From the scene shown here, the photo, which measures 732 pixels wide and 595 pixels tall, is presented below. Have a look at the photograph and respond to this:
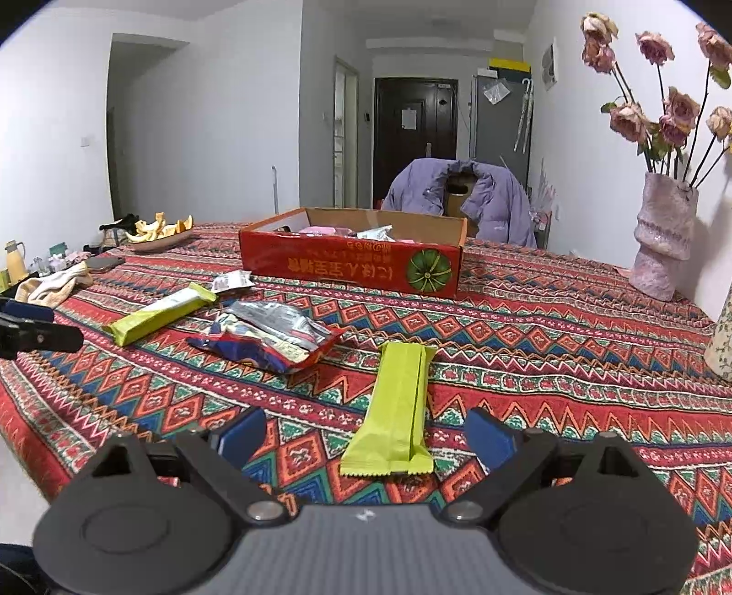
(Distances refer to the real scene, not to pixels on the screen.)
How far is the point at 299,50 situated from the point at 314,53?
29.1cm

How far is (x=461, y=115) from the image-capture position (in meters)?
3.86

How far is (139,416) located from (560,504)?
284 mm

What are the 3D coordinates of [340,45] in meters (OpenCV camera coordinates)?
(-0.304, -3.133, 2.759)

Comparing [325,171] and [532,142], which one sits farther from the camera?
[325,171]

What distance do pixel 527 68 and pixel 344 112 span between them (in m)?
2.24

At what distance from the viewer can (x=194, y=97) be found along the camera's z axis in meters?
2.50

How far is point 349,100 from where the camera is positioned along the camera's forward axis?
3517mm

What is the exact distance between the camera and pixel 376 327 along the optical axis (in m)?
0.36

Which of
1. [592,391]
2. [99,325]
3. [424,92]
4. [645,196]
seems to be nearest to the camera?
[592,391]

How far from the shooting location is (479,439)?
11.9cm

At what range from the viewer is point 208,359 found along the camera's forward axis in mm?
300

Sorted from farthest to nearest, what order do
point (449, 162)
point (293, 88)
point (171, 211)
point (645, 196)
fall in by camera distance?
point (171, 211) > point (293, 88) > point (449, 162) > point (645, 196)

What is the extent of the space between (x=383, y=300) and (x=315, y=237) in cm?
12.5

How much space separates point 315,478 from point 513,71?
342.8 cm

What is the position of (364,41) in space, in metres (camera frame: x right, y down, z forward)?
(-0.039, -3.843, 3.320)

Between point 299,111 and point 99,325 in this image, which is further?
point 299,111

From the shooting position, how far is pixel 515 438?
97mm

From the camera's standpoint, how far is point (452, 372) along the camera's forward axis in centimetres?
29.1

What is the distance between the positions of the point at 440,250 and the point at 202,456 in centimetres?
37.1

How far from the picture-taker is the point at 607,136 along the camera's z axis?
34.97 inches

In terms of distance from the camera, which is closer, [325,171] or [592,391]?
[592,391]

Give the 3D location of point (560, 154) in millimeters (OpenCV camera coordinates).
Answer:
(1117, -1022, 1552)
